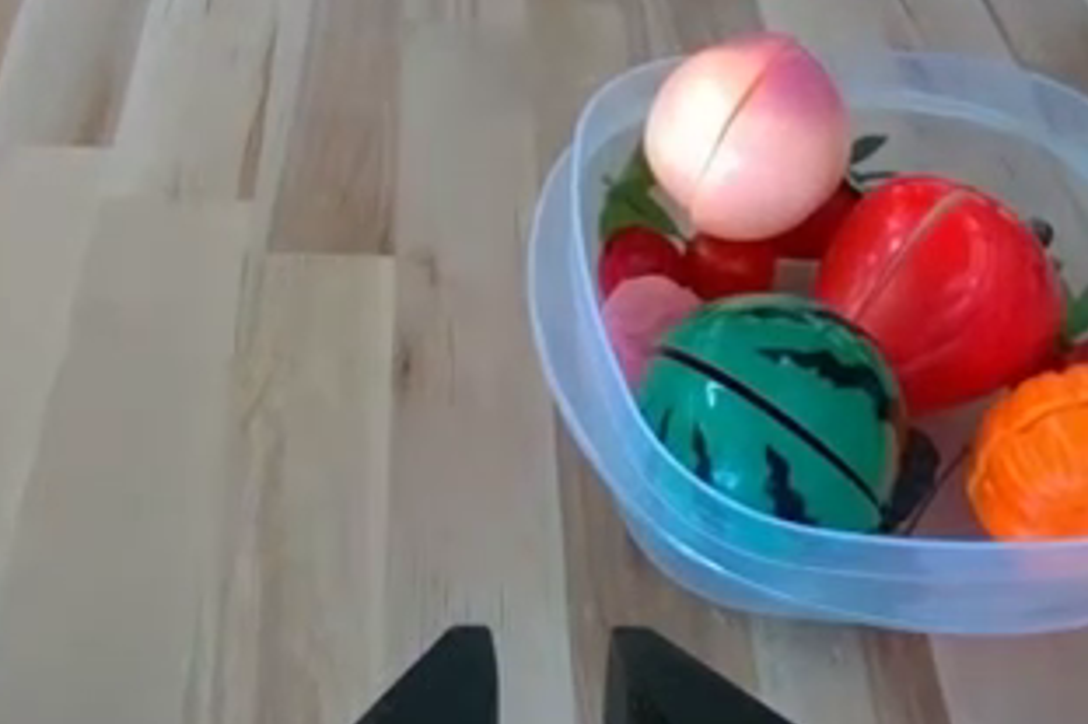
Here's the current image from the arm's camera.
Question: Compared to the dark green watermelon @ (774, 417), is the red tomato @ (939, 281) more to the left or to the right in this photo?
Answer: right

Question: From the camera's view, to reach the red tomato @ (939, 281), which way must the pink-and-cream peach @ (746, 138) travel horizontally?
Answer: right

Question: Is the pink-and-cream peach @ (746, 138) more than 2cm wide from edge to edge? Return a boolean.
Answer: true

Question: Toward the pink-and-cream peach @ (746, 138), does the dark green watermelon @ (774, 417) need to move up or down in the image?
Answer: up

